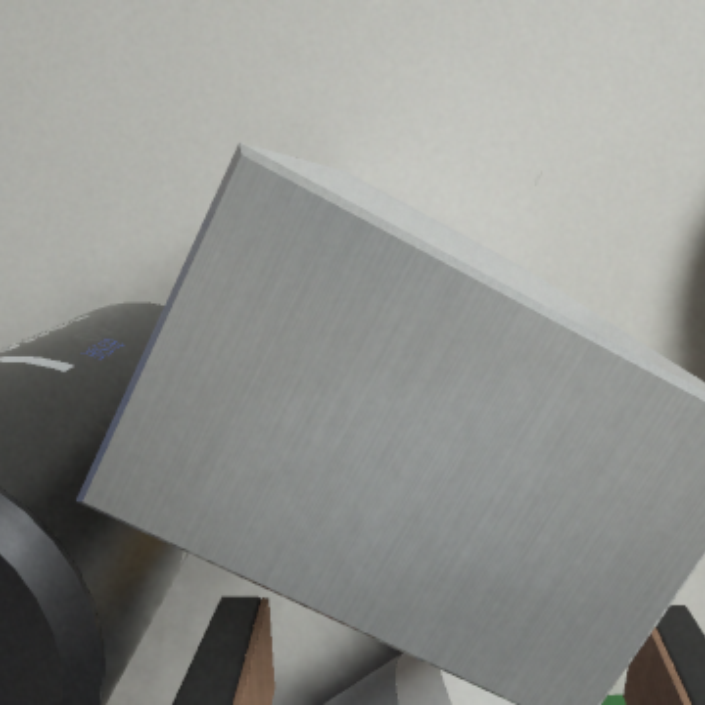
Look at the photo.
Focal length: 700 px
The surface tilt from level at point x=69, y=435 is 90°.
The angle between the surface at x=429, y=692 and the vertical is 22°.
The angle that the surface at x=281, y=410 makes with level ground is 0°.
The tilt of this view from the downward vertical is 14°.
